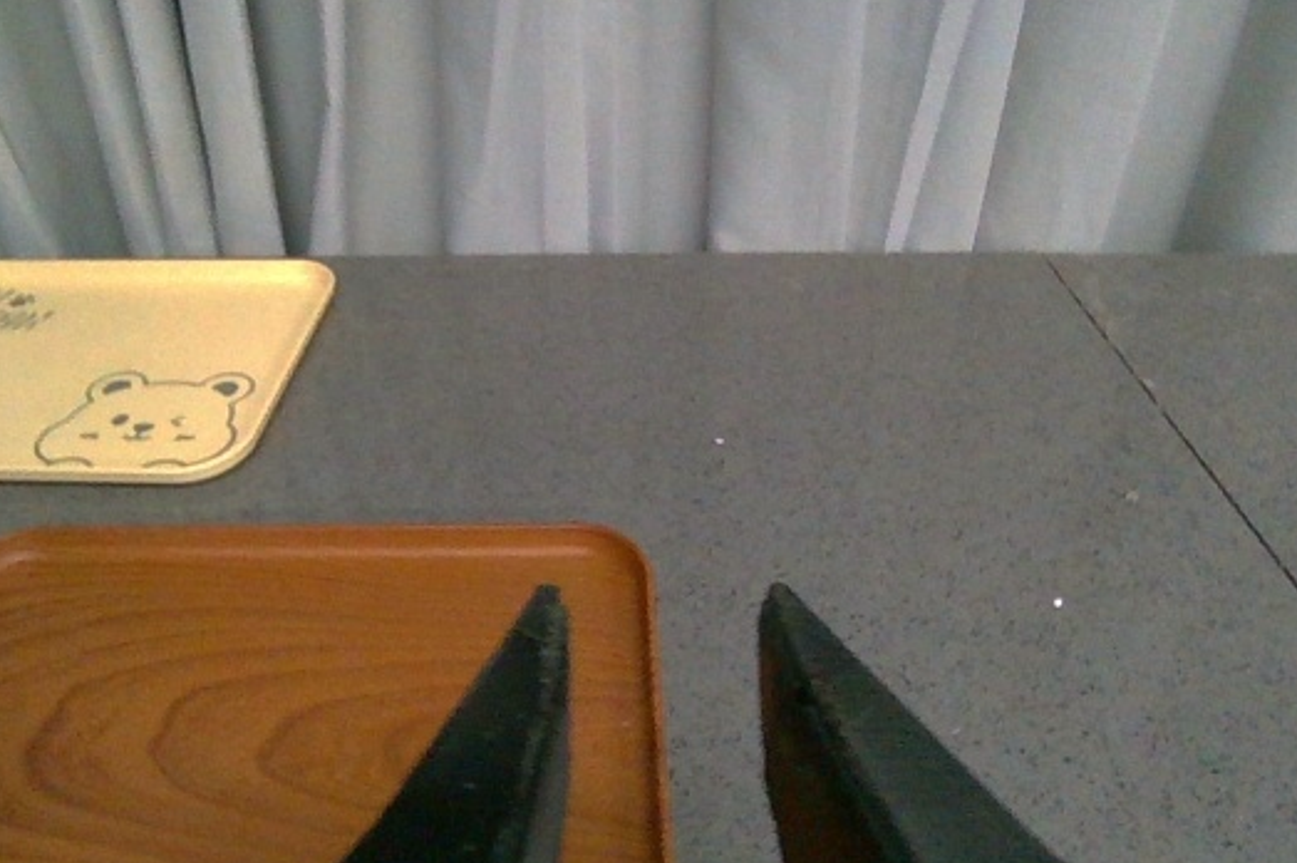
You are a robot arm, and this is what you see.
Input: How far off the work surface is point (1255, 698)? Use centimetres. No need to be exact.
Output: About 0 centimetres
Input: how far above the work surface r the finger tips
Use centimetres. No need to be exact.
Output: About 24 centimetres
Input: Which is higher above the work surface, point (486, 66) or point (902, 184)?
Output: Point (486, 66)
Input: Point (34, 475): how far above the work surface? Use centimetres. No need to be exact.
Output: About 0 centimetres
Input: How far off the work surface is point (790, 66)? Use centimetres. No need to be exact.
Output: About 14 centimetres
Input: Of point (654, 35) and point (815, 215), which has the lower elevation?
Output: Point (815, 215)
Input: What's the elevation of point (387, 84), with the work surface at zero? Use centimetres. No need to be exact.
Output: About 12 centimetres
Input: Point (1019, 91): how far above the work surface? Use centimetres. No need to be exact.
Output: About 12 centimetres
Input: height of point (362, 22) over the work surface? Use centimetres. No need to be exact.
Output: About 16 centimetres
